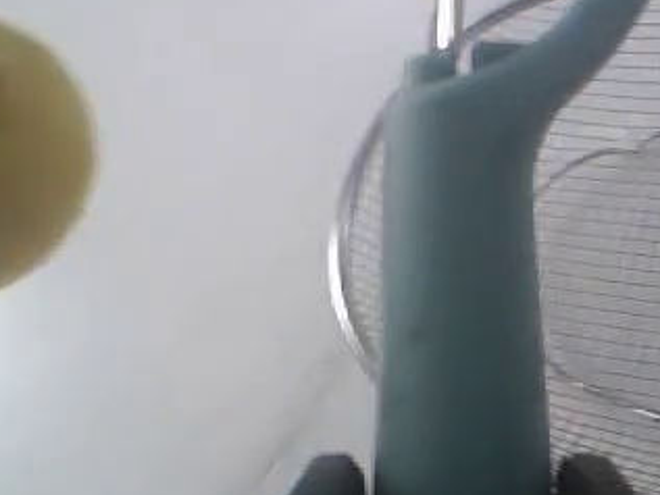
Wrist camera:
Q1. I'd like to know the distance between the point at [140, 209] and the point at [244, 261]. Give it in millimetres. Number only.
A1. 82

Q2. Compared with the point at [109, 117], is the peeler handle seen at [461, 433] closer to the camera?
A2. Yes

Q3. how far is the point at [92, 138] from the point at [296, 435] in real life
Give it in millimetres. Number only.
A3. 247

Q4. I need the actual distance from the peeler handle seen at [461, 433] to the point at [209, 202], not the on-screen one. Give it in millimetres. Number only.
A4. 442

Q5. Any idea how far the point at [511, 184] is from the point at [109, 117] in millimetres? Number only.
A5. 515

